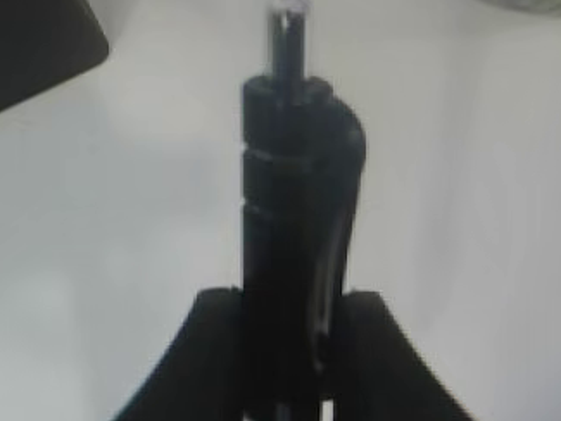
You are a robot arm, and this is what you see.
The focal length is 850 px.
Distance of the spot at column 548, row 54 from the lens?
It's 11.4 inches away.
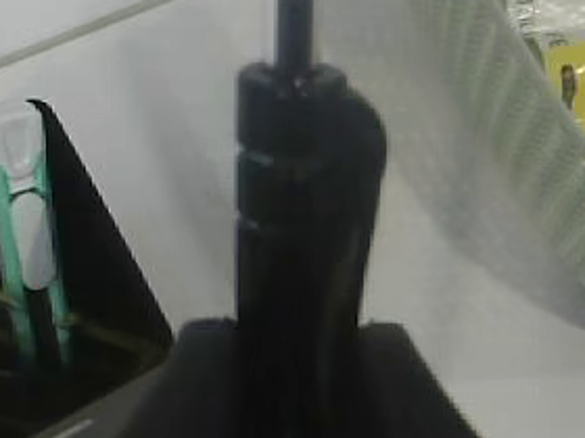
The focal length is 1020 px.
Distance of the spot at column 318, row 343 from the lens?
It's 4.4 inches away.
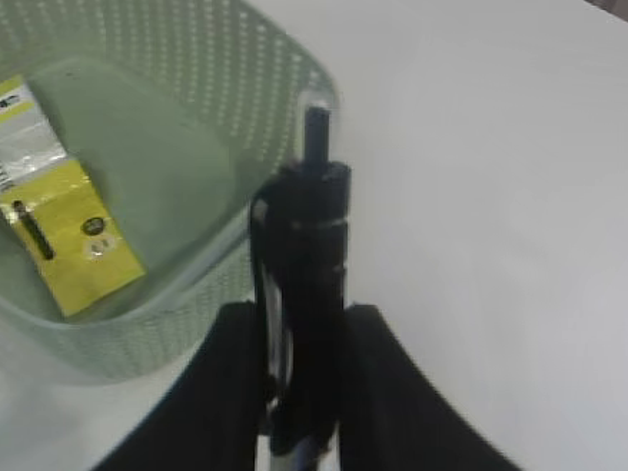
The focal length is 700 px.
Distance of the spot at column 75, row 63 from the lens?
It's 15.2 inches away.
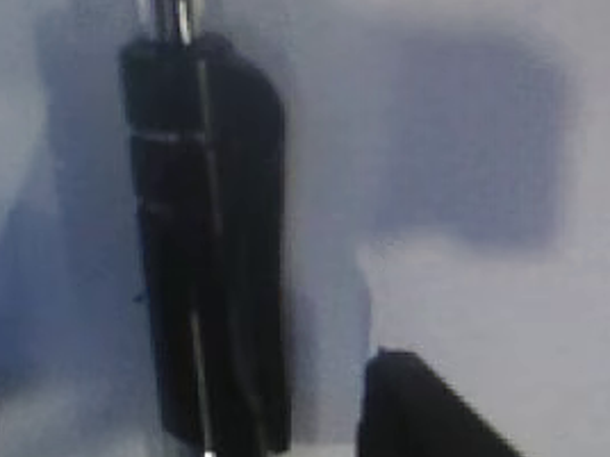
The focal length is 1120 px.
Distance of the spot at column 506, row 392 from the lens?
It's 5.3 inches away.
